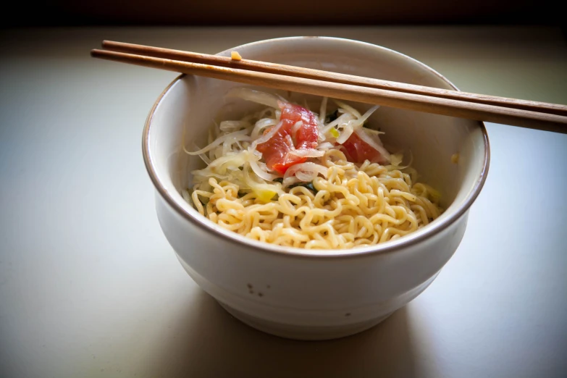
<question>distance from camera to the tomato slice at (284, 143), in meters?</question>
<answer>Roughly 0.385 meters.</answer>
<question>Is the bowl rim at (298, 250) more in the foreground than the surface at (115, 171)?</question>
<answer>Yes.</answer>
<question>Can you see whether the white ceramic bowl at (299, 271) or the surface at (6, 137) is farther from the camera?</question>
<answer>The surface at (6, 137).</answer>
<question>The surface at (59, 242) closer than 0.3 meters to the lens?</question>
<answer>No.</answer>
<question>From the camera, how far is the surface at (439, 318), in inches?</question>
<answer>Roughly 14.9 inches.</answer>
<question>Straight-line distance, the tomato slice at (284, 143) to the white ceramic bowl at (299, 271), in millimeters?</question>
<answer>Roughly 103 millimeters.</answer>
